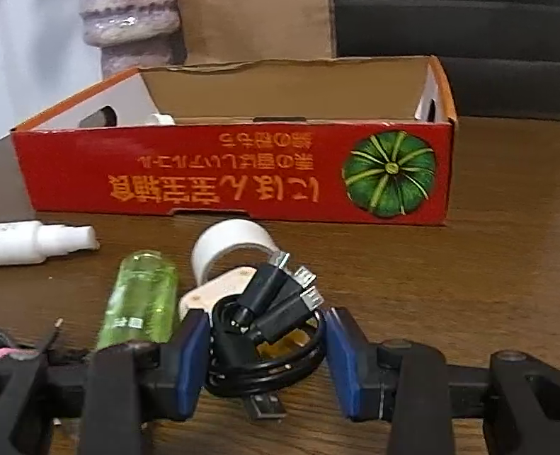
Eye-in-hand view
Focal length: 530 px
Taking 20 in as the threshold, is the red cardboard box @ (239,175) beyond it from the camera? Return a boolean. false
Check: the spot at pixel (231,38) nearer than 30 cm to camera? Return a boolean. false
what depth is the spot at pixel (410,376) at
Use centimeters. 8.6 cm from the camera.
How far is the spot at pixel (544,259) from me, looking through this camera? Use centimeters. The camera is 28.8 cm from the spot at pixel (544,259).
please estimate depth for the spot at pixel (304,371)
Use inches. The depth is 5.3 in.
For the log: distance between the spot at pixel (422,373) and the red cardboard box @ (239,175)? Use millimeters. I'd say 272 mm.
